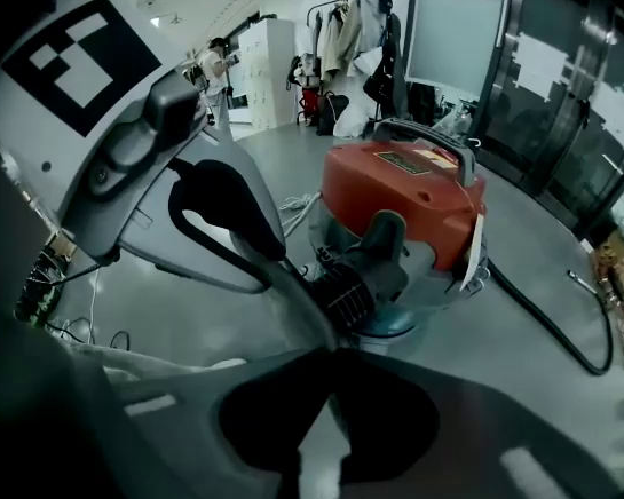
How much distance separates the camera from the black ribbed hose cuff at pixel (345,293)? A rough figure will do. 5 in.
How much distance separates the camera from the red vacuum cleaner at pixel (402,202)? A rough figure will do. 5 in.
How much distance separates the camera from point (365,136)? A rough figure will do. 63 in.
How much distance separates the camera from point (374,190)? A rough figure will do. 6 in.
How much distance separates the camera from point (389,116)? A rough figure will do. 56 in.
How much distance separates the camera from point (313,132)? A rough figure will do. 70 in.
